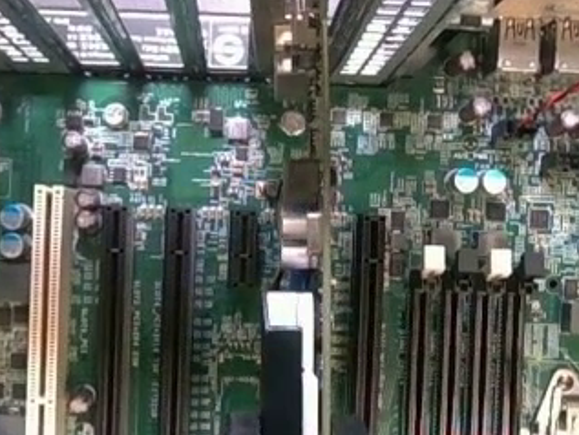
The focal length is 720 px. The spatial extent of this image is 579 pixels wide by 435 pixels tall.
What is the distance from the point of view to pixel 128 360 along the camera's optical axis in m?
0.230

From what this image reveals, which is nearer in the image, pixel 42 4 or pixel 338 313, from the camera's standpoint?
pixel 42 4

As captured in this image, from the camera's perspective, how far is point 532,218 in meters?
0.243

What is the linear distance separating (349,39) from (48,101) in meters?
0.105

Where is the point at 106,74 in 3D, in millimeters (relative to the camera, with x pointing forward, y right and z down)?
(237, -61, -47)

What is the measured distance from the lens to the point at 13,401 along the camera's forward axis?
227 mm

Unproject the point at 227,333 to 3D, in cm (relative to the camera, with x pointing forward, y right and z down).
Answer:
(23.4, -2.1, 3.8)

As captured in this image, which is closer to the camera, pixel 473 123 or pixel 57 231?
pixel 57 231

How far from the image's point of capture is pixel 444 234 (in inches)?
9.48

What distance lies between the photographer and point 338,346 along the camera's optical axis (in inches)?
9.24

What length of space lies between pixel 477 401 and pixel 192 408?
9.3 centimetres

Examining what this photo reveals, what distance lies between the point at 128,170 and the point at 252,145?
0.042 meters

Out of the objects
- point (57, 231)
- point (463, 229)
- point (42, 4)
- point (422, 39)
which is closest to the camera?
point (42, 4)

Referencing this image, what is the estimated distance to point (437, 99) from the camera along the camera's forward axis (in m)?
0.244

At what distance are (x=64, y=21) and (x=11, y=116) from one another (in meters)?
0.064

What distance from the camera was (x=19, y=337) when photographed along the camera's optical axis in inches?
9.00

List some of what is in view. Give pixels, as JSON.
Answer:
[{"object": "gpu", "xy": [285, 412]}]

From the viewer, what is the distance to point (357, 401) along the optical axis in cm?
23.2
